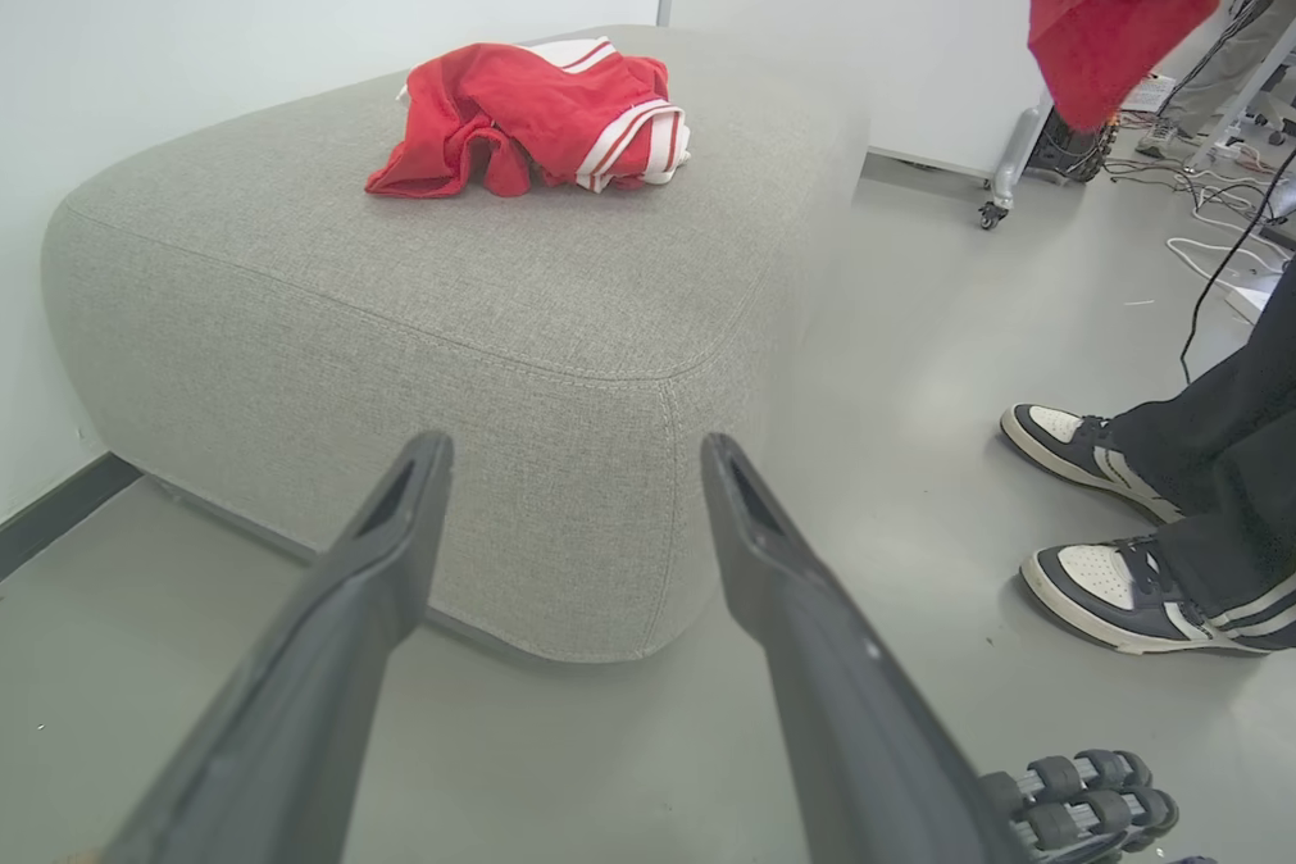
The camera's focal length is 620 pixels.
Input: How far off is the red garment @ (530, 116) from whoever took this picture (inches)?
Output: about 15.3 inches
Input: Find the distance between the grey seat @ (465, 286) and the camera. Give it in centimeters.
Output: about 36.3 centimeters
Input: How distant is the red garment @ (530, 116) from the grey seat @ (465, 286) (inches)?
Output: about 4.8 inches
